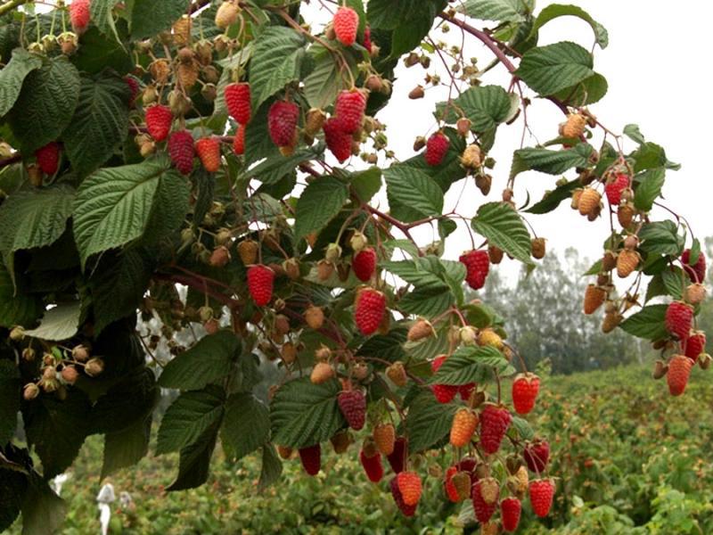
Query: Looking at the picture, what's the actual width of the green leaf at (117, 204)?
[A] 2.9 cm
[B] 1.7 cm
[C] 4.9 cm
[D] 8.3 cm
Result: [C]
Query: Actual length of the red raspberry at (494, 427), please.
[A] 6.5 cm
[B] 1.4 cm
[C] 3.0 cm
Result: [C]
